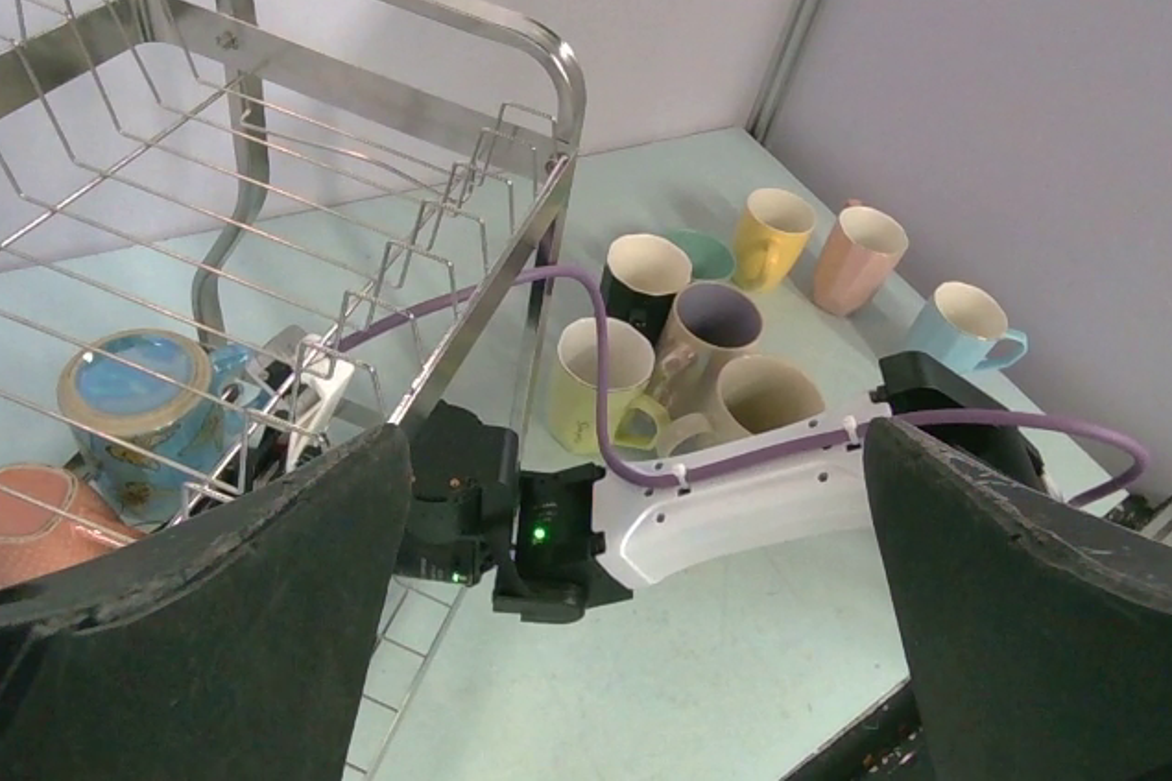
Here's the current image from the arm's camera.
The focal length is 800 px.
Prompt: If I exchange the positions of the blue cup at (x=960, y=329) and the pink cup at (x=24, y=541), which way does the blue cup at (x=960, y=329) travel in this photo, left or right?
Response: left

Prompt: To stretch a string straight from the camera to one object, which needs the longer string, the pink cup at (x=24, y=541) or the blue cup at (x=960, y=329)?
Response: the blue cup

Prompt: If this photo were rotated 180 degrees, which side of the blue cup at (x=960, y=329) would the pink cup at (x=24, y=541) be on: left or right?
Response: right

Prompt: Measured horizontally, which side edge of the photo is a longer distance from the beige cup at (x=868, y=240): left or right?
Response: left

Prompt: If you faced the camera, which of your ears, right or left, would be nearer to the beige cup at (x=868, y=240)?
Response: left

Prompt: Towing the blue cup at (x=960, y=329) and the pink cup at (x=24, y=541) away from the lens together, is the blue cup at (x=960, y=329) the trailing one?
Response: no

